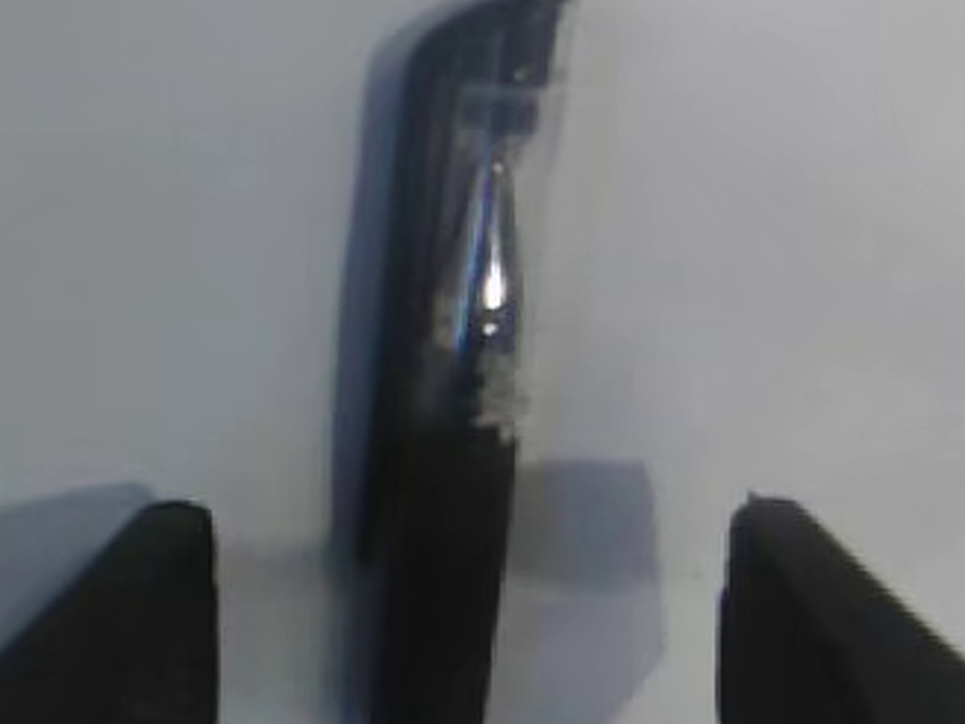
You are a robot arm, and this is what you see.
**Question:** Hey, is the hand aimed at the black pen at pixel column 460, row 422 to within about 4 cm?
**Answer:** Yes

